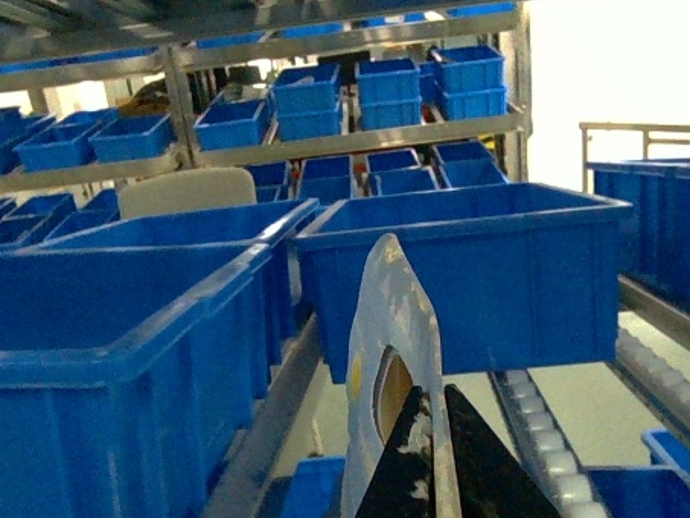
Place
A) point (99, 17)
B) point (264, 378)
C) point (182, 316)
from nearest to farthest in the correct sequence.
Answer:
point (182, 316) < point (264, 378) < point (99, 17)

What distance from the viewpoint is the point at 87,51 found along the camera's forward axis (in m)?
1.042

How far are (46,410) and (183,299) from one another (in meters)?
0.119

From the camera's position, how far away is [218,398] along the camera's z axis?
471 millimetres

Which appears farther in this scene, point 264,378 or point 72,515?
point 264,378

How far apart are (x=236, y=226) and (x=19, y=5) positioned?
425mm

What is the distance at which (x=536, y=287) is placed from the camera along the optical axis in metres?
0.632

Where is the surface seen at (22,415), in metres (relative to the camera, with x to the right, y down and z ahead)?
(-0.157, 0.077, 0.305)

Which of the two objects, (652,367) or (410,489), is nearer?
(410,489)

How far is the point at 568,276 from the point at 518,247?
64 mm

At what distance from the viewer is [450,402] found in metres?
0.088

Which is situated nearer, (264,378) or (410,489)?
(410,489)

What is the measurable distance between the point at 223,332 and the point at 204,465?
0.102 m

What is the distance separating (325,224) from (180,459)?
0.423 m

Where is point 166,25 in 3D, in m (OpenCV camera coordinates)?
(-0.281, -0.373, 0.998)

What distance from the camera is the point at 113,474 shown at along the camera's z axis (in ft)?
1.026

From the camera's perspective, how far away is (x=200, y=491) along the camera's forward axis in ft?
1.369

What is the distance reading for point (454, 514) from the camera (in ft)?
0.235

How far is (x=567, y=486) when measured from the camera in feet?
1.403

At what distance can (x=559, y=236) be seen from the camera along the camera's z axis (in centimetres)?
62.0

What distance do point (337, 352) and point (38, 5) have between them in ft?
2.183

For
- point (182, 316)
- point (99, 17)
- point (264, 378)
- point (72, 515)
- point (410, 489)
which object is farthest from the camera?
point (99, 17)

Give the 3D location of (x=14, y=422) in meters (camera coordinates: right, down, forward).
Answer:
(-0.161, 0.081, 0.306)
